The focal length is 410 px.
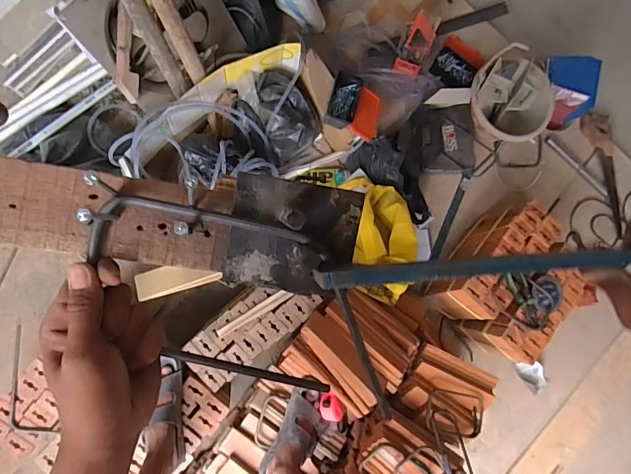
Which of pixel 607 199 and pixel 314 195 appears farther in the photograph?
pixel 607 199

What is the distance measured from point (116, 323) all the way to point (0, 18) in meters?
1.173

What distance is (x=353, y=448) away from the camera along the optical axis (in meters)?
1.032

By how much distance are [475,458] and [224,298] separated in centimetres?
94.4

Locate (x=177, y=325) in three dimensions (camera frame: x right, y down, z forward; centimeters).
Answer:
(-39.9, 25.4, 114.9)

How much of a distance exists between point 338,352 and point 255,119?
63.3 cm

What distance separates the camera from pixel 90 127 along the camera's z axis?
3.458ft

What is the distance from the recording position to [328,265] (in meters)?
0.288

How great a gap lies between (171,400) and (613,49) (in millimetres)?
1879

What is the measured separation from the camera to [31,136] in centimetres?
104.5

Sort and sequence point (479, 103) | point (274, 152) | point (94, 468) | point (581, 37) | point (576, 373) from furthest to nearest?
point (581, 37) → point (576, 373) → point (479, 103) → point (274, 152) → point (94, 468)

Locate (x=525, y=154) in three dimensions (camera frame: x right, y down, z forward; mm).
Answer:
(705, -280, 1418)

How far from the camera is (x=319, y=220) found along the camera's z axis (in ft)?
0.953

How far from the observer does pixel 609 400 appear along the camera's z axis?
4.603 feet

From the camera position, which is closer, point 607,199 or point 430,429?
point 430,429

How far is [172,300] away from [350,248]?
3.134ft

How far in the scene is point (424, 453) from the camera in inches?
36.88

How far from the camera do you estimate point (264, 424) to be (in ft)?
3.296

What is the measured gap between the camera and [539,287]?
1120 millimetres

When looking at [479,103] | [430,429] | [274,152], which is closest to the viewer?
[430,429]

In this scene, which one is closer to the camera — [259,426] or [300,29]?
[259,426]

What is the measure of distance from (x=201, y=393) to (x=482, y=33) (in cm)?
138.8

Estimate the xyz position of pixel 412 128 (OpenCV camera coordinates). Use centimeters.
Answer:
(30.4, -34.3, 130.6)
